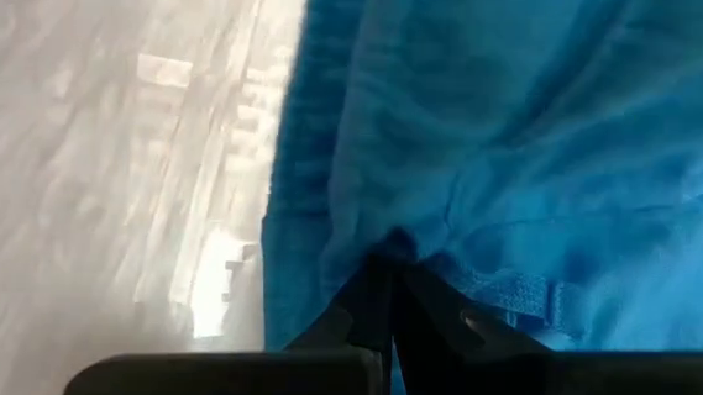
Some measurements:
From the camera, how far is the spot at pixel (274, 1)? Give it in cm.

13.6 cm or so.

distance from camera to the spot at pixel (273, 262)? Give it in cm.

Maybe 11.3 cm.

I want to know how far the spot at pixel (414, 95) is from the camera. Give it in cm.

I'd say 11.8 cm.

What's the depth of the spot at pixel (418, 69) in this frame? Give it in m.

0.119 m, roughly.

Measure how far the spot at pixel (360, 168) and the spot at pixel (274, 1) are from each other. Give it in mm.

Straight line: 69 mm.

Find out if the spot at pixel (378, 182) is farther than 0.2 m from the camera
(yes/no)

No.

